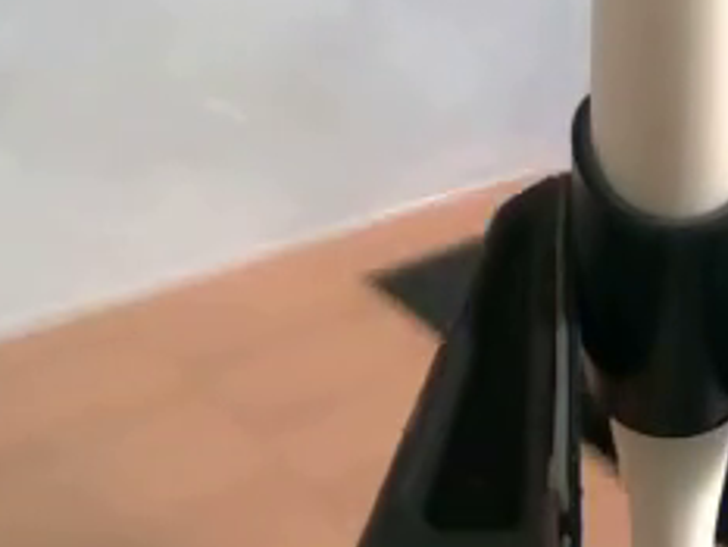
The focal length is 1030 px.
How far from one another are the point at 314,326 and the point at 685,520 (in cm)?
76.7

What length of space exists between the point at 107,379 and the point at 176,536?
16.1 cm

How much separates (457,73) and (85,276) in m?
0.412

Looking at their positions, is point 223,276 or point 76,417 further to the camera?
point 223,276

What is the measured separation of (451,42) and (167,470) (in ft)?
1.684

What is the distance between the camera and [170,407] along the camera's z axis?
2.519ft

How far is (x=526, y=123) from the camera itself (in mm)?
1176

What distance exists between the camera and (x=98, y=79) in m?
0.770

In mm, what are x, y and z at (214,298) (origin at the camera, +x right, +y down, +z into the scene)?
(-118, 21, 896)

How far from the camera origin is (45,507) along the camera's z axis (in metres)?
0.672

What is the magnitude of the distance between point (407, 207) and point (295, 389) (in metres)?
0.346

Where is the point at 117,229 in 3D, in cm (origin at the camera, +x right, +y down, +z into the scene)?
(-18.5, -3.4, 85.7)

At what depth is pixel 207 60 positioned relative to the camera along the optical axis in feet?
2.705

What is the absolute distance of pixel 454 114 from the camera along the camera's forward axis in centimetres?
107.2

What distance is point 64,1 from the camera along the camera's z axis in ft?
2.366

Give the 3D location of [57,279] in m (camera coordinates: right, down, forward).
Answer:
(-0.225, 0.005, 0.844)

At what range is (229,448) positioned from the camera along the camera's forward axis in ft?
2.432

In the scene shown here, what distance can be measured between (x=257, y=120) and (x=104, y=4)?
183 mm

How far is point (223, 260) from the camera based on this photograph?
0.955m
